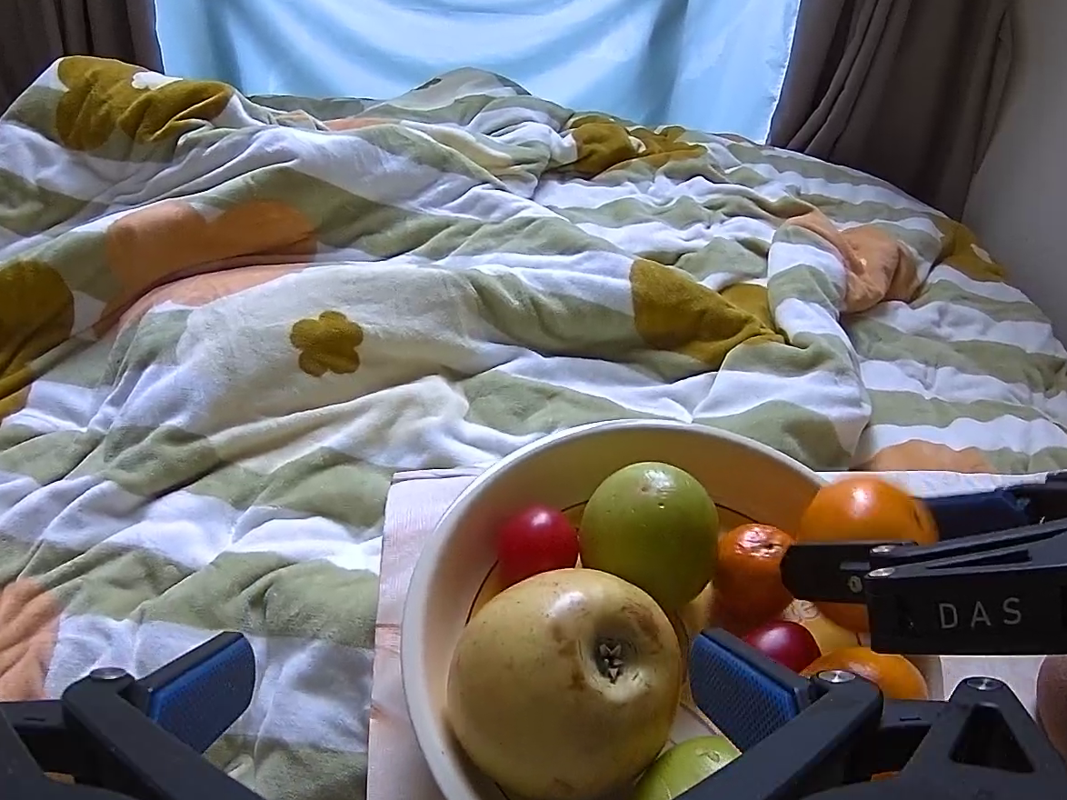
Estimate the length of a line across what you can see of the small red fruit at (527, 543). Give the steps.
Actual size ≈ 2.8 cm
Endpoints: (497, 552), (575, 529)
Apparent size = √((575 - 497)² + (552 - 529)²) = 81 px
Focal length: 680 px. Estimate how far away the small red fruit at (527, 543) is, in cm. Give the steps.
Distance = focal length · actual size / apparent size = 680 · 2.8 / 81 = 23.5 cm
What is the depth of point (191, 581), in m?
0.44
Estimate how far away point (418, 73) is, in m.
1.18
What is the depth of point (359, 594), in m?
0.42
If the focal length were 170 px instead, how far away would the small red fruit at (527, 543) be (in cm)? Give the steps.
Distance = focal length · actual size / apparent size = 170 · 2.8 / 81 = 5.9 cm
